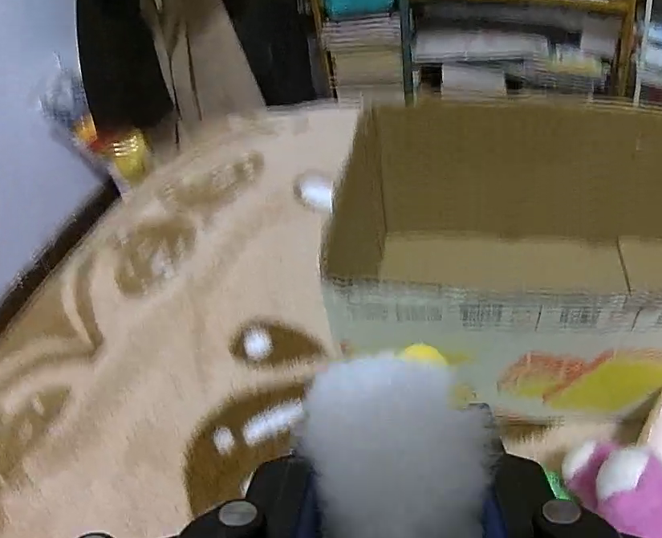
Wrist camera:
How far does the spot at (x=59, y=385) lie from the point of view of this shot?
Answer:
33.1 centimeters
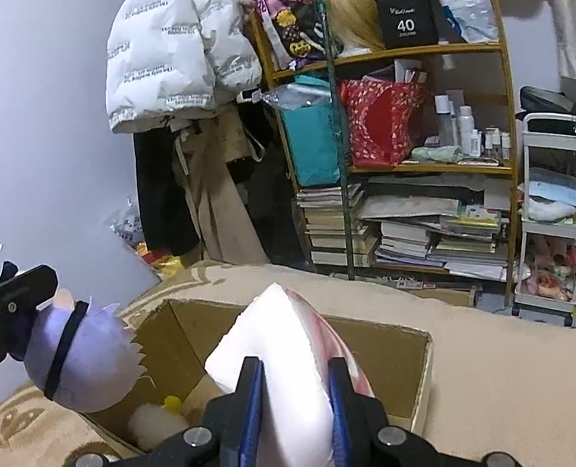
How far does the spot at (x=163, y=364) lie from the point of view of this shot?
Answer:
32.1 centimeters
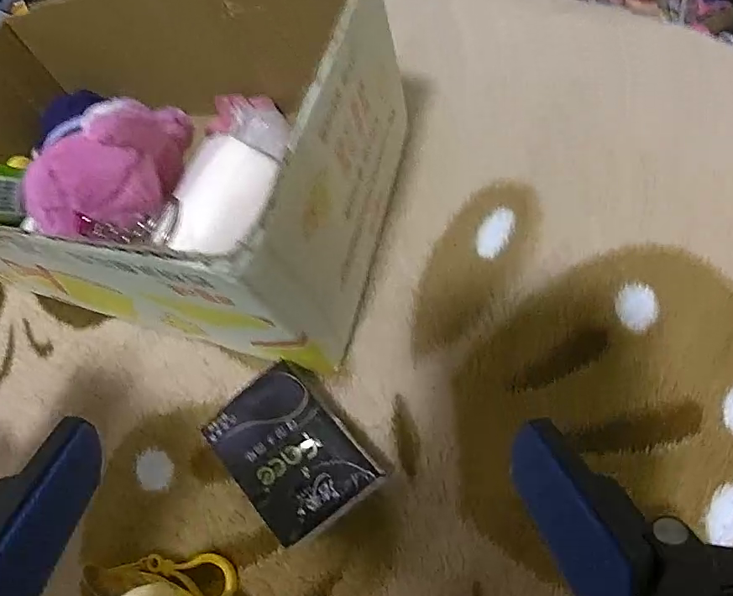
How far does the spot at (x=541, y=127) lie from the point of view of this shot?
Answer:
26.1 centimeters
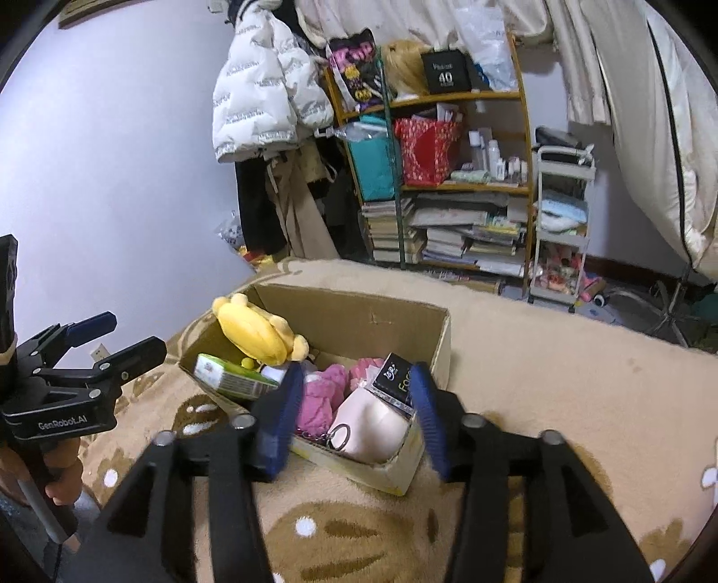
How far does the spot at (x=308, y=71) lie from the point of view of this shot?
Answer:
74.6 centimeters
